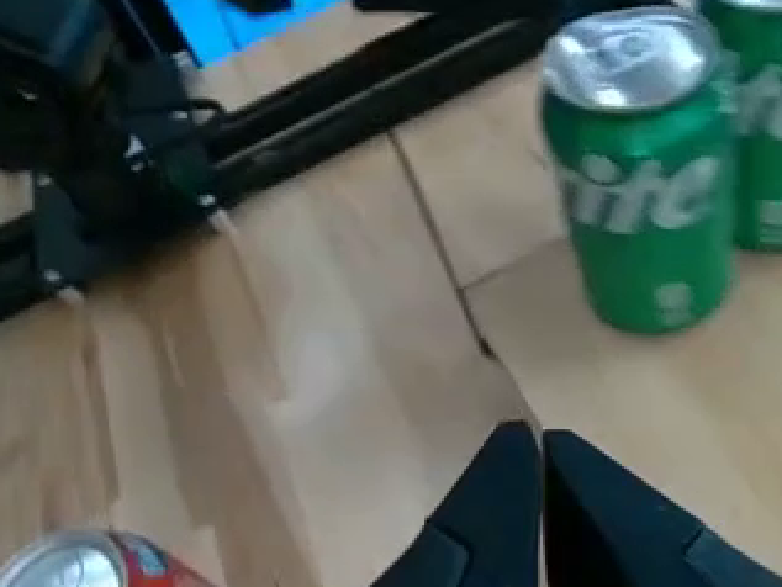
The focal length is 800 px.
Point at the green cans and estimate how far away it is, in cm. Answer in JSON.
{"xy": [724, 109], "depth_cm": 26.0}
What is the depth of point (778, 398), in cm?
31.1
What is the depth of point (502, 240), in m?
0.465
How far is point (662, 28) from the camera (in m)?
0.263
